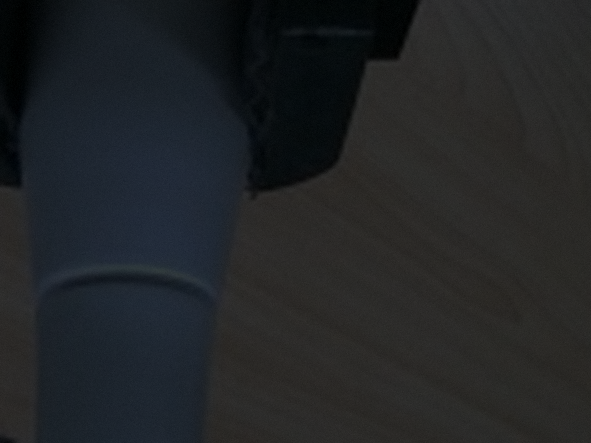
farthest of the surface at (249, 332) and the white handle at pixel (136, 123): The surface at (249, 332).
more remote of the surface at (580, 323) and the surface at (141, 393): The surface at (580, 323).
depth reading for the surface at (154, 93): 8.4 centimetres.
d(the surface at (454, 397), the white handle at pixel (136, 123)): 32.8 centimetres.
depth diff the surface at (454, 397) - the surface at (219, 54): 30.4 centimetres.
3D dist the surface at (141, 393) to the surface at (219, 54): 3.2 centimetres.
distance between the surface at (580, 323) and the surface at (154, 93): 31.0 centimetres.
